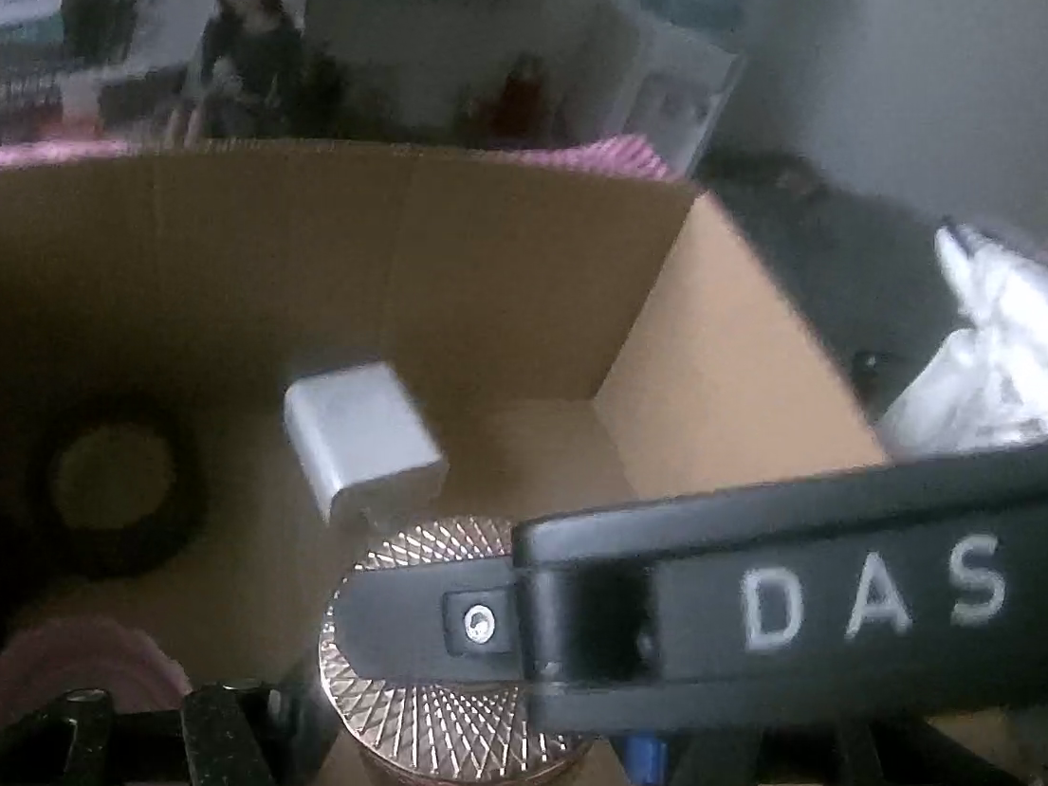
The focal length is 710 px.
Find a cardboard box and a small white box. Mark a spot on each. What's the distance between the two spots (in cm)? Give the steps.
Cardboard box: pixel (591, 341), depth ~ 27.5 cm
Small white box: pixel (358, 436), depth ~ 23.2 cm
Gap in the image plane ~ 9.3 cm
Depth gap = 27.5 - 23.2 = 4.3 cm
Total distance = sqrt(gap in the image plane**2 + depth gap**2) = sqrt(9.3**2 + 4.3**2) = 10.2 cm
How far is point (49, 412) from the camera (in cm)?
22.0
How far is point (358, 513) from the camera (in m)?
0.236
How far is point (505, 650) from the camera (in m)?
0.074
